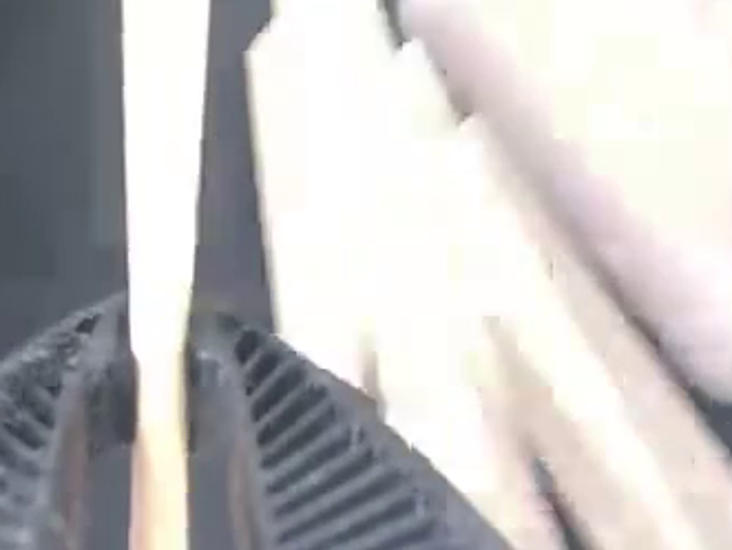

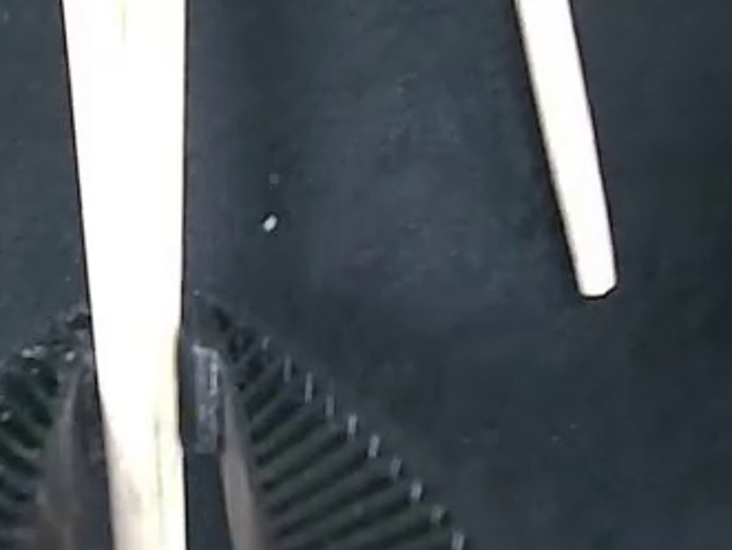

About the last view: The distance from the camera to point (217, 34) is 13.3 centimeters.
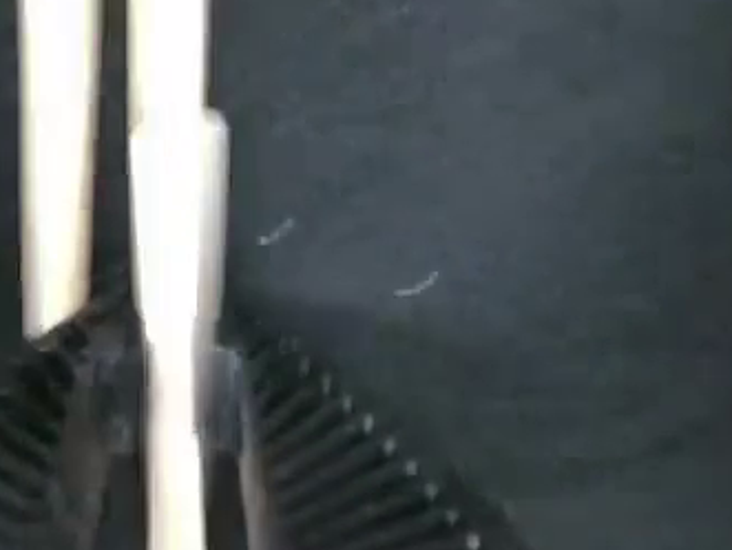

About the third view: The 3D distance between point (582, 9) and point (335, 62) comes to 2.7 centimeters.
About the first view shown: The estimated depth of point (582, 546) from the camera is 24.7 centimeters.
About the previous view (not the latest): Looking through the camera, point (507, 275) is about 15.5 centimeters away.
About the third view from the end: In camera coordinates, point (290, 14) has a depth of 25.3 centimeters.
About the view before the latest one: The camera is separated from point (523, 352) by 16.0 centimeters.
